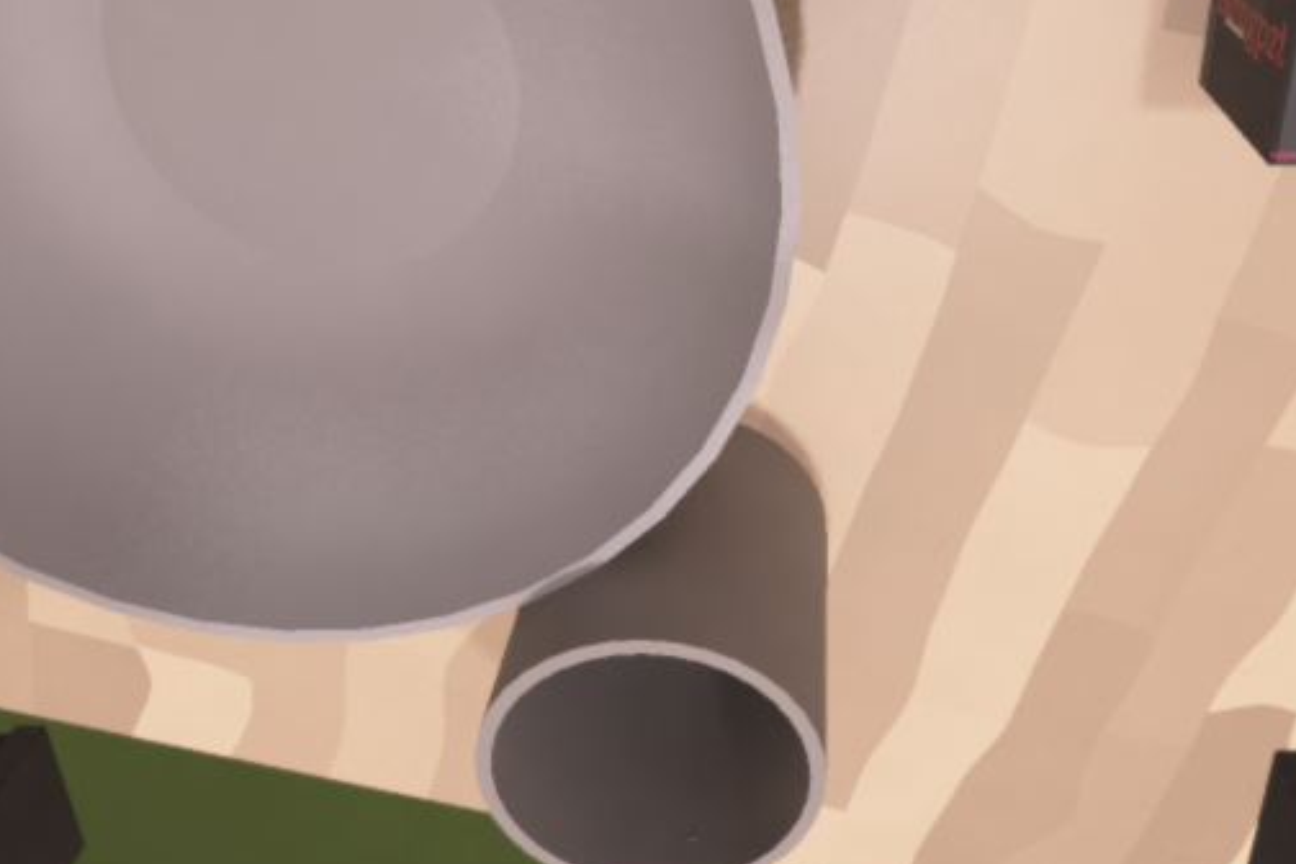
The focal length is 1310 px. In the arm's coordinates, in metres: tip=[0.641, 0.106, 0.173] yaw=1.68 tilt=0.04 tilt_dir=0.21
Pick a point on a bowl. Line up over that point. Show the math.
Bowl: at (258, 183)
Where the gripper would land: (756, 163)
Gap right in the image ≈ -0.103 m
Gap up in the image ≈ -0.021 m
Image right, in the arm's axes = (cos(yaw), sin(yaw)) = (cos(1.68), sin(1.68)) = (-0.109, 0.994)
Image up, in the arm's axes = (-sin(yaw), cos(yaw)) = (-0.994, -0.109)
Move = gap right * image right + gap up * image up = -0.103 * (-0.109, 0.994) + (-0.021) * (-0.994, -0.109) = (0.032, -0.100) m
Target = tip + move = (0.641, 0.106) + (0.032, -0.100) = (0.673, 0.006) m
Distance to move = sqrt(0.032^2 + (-0.100)^2) = 0.105 m
Lined up to begin with (within 0.02 m)? 0.105 >= 0.02, so no
